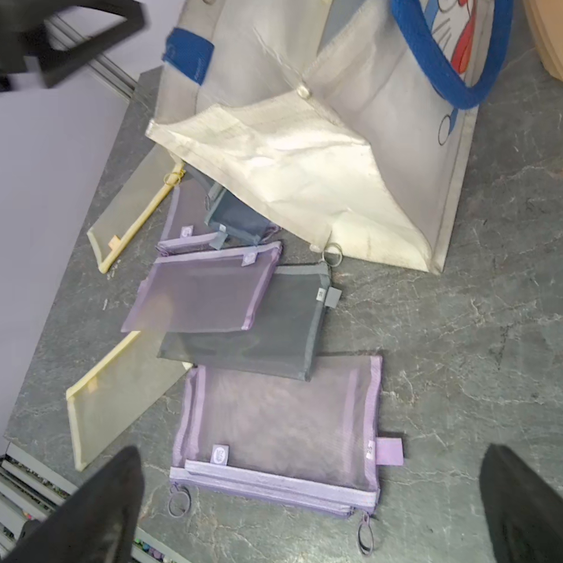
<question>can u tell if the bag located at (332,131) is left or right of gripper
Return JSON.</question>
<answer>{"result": "right"}</answer>
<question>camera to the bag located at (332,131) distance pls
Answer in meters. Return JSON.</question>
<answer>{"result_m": 0.231}</answer>
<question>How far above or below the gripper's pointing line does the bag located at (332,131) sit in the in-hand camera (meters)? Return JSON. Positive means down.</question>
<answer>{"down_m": -0.044}</answer>
